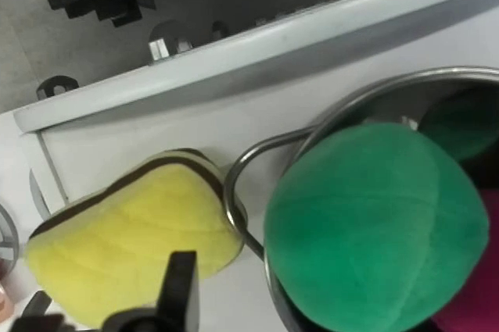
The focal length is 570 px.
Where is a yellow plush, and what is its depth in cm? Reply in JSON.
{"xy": [99, 248], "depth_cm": 20.7}
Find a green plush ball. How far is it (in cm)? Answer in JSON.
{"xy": [377, 215], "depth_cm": 14.8}
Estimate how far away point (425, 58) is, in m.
0.222
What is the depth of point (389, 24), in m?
0.214
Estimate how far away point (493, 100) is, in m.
0.202
